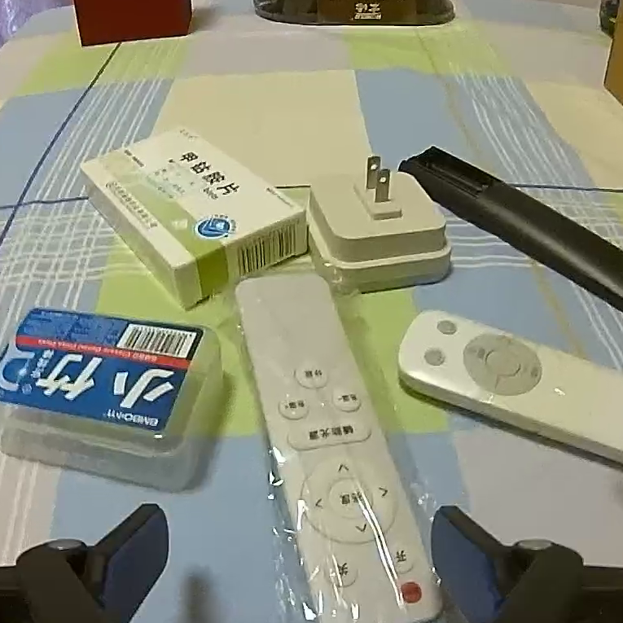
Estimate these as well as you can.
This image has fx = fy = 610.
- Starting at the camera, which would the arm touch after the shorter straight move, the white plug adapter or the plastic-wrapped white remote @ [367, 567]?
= the plastic-wrapped white remote
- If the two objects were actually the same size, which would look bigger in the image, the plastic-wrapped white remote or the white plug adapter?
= the plastic-wrapped white remote
